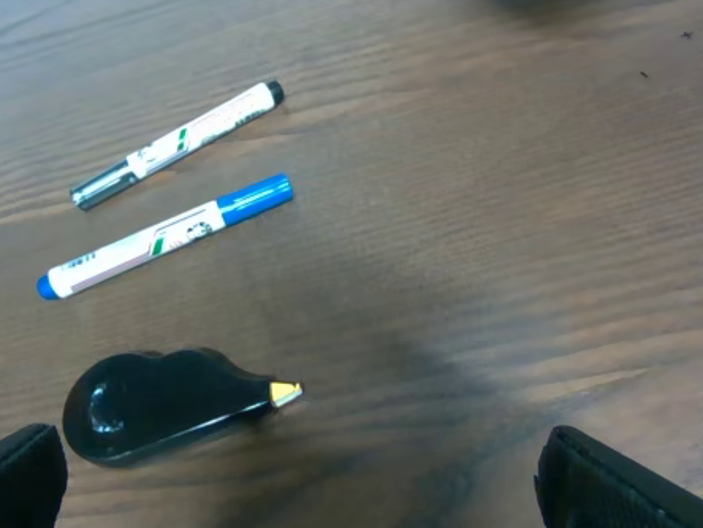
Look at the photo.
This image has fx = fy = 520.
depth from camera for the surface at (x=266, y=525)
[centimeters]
18.0cm from the camera.

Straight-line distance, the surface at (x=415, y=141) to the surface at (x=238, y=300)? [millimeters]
Somewhere around 125mm.

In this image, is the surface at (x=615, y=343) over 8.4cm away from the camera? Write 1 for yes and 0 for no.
1

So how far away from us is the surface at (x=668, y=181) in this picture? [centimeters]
That's 23.9cm.

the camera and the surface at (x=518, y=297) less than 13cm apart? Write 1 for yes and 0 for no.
0

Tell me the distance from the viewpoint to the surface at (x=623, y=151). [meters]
That's 0.253m.

